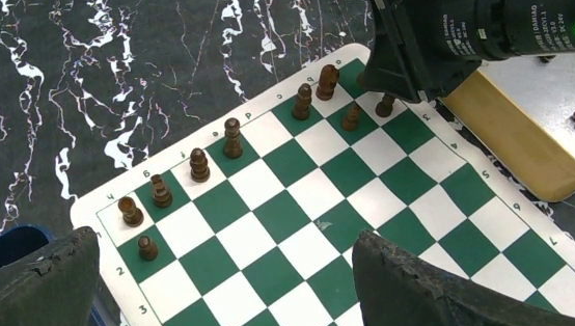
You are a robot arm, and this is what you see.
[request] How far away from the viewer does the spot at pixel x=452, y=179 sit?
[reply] approx. 0.414 m
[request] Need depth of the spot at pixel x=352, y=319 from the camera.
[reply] approx. 0.347 m
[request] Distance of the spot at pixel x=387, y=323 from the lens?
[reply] approx. 0.119 m
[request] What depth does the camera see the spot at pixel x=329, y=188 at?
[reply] approx. 0.398 m
